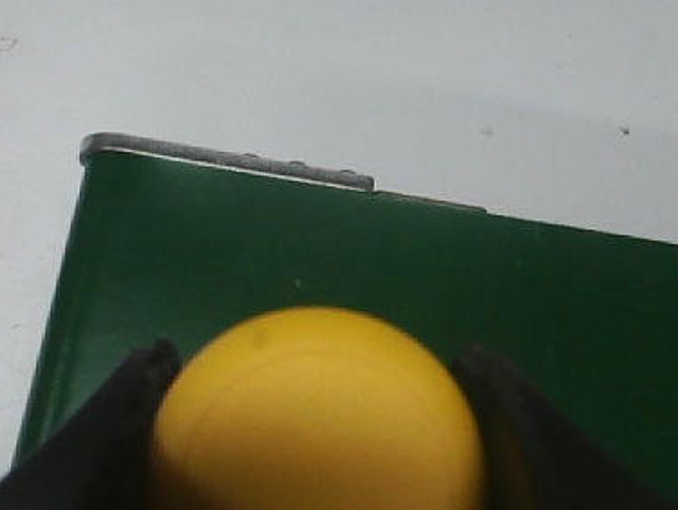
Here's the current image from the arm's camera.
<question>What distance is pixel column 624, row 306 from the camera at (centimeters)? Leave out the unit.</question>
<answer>25.1</answer>
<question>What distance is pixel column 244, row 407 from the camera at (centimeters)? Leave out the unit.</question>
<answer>9.6</answer>
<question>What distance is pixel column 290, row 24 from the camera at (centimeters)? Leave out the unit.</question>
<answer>34.1</answer>
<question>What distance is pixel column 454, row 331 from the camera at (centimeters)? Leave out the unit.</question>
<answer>24.0</answer>
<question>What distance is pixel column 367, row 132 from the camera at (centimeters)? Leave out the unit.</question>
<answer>33.3</answer>
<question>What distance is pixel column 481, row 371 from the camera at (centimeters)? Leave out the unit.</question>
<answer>10.7</answer>
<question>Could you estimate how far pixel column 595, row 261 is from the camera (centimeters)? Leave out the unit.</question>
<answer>25.3</answer>
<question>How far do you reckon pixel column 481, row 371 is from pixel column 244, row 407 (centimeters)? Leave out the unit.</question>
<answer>2.9</answer>
